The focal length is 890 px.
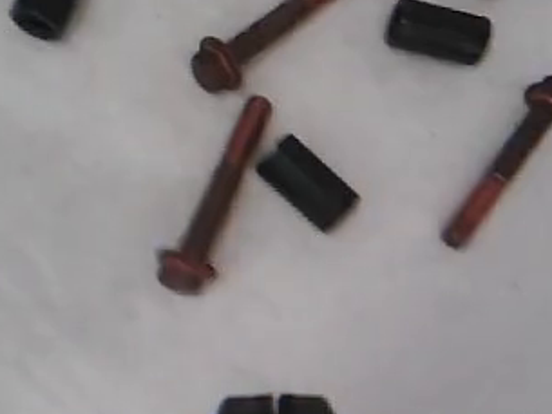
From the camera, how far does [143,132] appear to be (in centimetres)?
29.3

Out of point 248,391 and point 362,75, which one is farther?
point 362,75

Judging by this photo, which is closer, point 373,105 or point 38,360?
point 38,360

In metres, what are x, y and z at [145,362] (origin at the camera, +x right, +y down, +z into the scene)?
(-0.041, 0.049, 0.277)

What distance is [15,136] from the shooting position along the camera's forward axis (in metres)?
0.283

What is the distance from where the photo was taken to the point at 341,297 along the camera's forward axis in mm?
297

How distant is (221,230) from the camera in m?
0.292

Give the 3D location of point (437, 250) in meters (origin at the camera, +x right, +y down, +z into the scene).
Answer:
(0.055, 0.015, 0.308)

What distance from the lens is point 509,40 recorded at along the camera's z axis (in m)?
0.332

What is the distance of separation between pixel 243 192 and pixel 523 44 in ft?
0.400

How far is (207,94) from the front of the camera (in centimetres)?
30.0

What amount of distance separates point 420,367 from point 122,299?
0.101 metres

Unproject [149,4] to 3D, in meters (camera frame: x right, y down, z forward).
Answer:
(-0.043, -0.068, 0.303)

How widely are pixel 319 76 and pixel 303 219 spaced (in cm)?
5.1

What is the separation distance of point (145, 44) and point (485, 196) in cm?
12.6

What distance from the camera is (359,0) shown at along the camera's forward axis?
1.054ft

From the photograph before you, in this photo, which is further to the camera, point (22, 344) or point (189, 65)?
point (189, 65)

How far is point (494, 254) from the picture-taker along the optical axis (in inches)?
12.31

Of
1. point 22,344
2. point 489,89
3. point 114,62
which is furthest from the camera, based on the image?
point 489,89

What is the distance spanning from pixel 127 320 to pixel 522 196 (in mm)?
146

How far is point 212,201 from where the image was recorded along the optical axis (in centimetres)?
28.5

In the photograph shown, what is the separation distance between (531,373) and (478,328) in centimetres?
2.4

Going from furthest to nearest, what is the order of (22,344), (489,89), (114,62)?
(489,89) > (114,62) > (22,344)
